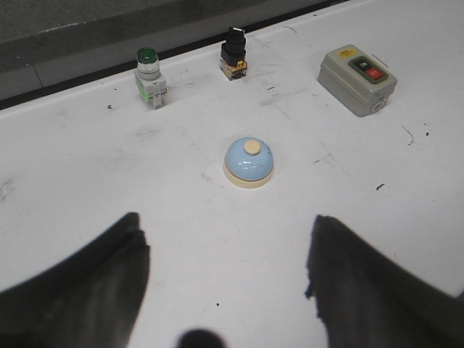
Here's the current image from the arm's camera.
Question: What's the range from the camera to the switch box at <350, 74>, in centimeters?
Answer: Estimated at 49.4 cm.

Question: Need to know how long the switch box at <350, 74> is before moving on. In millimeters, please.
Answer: About 110 mm, I think.

